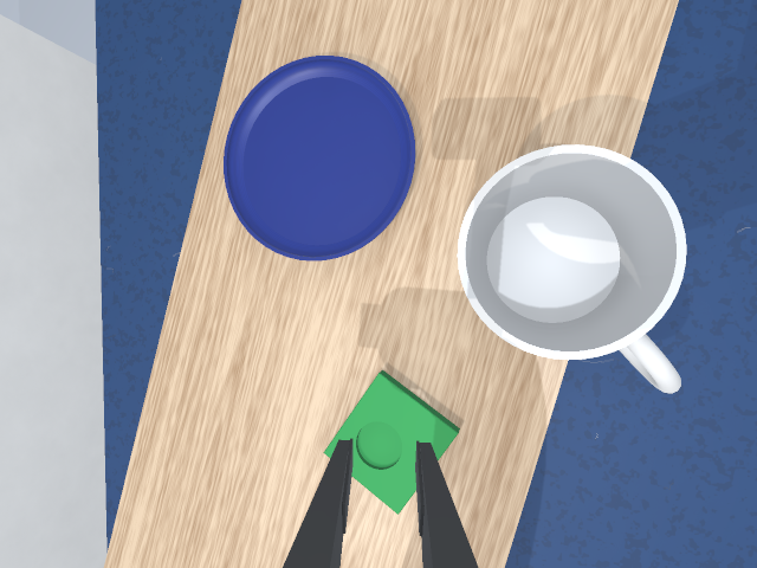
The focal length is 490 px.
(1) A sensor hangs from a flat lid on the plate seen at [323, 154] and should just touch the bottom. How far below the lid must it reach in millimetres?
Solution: 7 mm
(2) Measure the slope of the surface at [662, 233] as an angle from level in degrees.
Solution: 86 degrees
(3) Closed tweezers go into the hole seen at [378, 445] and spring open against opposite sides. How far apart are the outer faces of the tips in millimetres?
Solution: 30 mm
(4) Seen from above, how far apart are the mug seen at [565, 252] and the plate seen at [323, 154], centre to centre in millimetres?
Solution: 159 mm
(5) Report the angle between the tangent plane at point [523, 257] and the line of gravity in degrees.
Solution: 90 degrees
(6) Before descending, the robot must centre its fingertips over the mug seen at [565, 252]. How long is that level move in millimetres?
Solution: 89 mm
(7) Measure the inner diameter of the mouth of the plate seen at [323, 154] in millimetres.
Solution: 126 mm
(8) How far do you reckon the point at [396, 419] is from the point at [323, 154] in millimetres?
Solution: 175 mm
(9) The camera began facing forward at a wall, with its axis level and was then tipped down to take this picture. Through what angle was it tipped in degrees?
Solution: 75 degrees
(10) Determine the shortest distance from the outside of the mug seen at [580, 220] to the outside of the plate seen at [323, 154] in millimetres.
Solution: 52 mm
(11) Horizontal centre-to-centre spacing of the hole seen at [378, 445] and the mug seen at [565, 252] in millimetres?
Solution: 153 mm
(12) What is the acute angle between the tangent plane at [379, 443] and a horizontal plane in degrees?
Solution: 0 degrees
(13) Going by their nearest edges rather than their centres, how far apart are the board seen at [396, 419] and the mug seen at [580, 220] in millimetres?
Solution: 73 mm
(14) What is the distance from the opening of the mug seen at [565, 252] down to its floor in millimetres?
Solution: 73 mm
